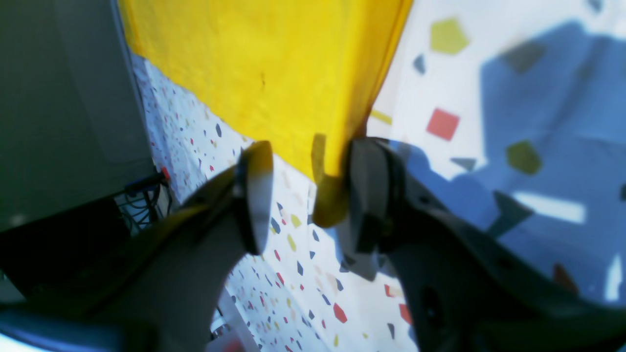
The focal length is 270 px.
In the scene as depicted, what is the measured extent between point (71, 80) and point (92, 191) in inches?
10.68

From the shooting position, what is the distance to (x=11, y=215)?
567 millimetres

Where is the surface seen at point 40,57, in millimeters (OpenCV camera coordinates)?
(-525, -229, 491)

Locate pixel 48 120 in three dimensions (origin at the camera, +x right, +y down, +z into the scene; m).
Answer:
(-0.561, -0.121, 0.542)

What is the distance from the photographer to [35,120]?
52.7 cm

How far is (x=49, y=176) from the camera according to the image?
586mm

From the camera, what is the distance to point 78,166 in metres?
0.616

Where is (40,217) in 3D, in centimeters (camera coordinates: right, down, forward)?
(-64.9, 9.1, 60.9)

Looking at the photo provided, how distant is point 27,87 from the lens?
498 millimetres

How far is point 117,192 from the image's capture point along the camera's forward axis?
2.291 feet

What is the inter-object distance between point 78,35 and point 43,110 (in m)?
0.169

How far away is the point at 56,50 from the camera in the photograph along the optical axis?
498 millimetres

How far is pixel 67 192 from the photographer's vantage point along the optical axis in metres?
0.624

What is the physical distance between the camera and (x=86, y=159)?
0.621 m
